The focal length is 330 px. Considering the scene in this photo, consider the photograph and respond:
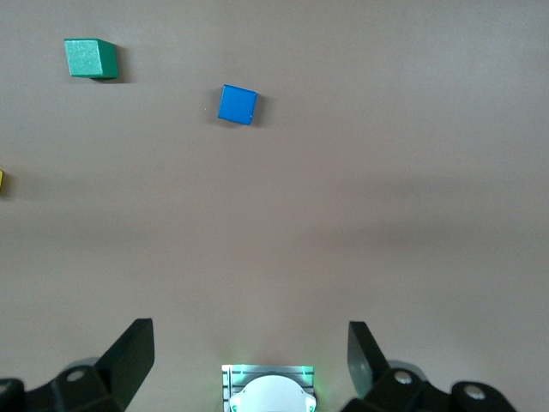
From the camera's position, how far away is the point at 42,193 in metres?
0.579

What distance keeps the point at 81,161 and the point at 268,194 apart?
324mm

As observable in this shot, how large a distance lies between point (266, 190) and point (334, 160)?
0.127 metres

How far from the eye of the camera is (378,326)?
2.185ft

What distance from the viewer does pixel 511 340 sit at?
0.678m

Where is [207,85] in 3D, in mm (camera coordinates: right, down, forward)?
(-111, -195, 528)

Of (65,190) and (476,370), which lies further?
(476,370)

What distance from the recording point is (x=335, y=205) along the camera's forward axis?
0.589 m

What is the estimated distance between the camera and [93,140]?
0.552 meters

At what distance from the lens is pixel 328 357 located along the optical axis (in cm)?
68.8

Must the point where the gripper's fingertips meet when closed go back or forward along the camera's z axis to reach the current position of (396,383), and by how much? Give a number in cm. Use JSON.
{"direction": "back", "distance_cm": 6.3}

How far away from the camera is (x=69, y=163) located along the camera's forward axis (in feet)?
1.849

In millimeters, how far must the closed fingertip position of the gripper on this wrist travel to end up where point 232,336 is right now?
550

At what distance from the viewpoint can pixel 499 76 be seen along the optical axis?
526 mm

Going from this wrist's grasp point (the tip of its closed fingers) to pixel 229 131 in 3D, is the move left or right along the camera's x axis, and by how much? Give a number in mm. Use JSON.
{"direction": "left", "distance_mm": 67}

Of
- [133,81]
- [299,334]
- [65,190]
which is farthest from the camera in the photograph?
[299,334]

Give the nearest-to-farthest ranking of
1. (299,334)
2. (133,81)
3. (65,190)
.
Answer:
(133,81), (65,190), (299,334)

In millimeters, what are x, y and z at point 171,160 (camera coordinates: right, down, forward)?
(-178, -80, 563)

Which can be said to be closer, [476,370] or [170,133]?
[170,133]

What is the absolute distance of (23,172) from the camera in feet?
1.862

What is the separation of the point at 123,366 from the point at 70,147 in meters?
0.548

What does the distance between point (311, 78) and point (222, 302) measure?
43.9cm

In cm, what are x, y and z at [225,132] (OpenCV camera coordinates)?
(-8.5, -12.4, 55.1)

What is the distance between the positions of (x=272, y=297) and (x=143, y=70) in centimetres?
45.6

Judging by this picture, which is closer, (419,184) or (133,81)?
(133,81)

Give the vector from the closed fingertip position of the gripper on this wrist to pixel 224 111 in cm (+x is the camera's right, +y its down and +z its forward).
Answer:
(-6.7, -20.3, 33.2)

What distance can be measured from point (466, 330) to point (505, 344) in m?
0.096
